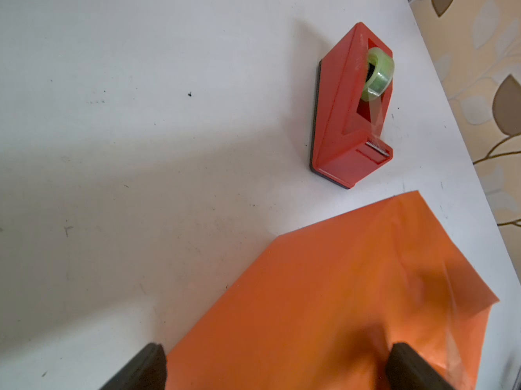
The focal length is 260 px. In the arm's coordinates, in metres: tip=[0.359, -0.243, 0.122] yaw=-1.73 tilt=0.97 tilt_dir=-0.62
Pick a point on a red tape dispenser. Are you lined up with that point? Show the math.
Red tape dispenser: at (350, 105)
Going straight down, the gripper lands at: (192, 341)
Offset right in the picture ~ 0.118 m
Offset up in the picture ~ 0.195 m
Picture right, in the arm's axes = (cos(yaw), sin(yaw)) = (cos(-1.73), sin(-1.73)) = (-0.159, -0.987)
Picture up, in the arm's axes = (-sin(yaw), cos(yaw)) = (0.987, -0.159)
Move = offset right * picture right + offset up * picture up = 0.118 * (-0.159, -0.987) + 0.195 * (0.987, -0.159) = (0.174, -0.147) m
Target = tip + move = (0.359, -0.243) + (0.174, -0.147) = (0.533, -0.390) m
Distance to move = sqrt(0.174**2 + (-0.147)**2) = 0.228 m
Lined up (within 0.02 m)? 0.228 >= 0.02, so no
